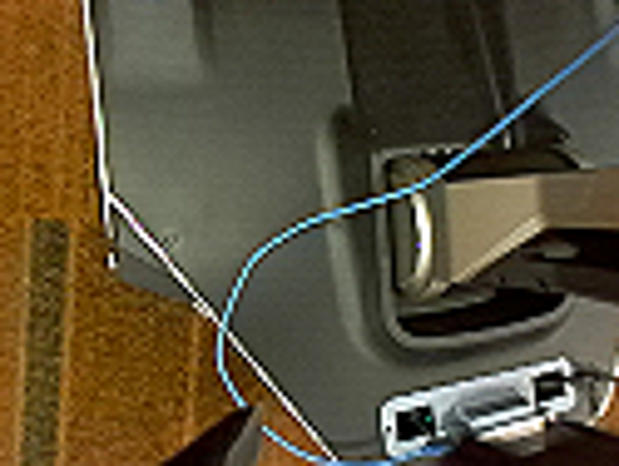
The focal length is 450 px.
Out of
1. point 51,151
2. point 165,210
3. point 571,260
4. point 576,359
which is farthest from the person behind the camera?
point 51,151

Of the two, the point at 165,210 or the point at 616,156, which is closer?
the point at 165,210

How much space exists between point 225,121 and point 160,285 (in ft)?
0.523

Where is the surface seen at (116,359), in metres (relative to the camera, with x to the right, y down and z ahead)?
(-0.283, 0.186, 0.667)

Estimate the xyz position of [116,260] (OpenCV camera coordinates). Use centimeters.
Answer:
(-17.6, 2.5, 41.4)

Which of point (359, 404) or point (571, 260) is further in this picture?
point (359, 404)

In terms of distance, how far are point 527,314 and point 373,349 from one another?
157 millimetres

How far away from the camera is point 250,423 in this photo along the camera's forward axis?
118mm

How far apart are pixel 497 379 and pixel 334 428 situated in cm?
17.9

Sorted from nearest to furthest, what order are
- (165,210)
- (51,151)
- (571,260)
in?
(571,260) < (165,210) < (51,151)

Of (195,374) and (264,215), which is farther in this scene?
(195,374)

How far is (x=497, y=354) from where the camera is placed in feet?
1.529

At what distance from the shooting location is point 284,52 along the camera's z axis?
1.380ft

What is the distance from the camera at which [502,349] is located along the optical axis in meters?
0.466

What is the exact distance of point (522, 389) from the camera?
0.471 m

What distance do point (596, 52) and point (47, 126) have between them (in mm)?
704

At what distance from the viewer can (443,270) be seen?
338mm

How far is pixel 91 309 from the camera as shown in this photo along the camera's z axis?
2.148 feet

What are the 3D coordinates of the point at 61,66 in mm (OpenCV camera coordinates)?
(-339, -228, 626)

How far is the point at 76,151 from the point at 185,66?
0.320 meters

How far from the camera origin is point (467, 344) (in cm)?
45.6

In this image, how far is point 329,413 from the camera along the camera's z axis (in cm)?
43.7

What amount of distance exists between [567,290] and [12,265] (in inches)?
26.28
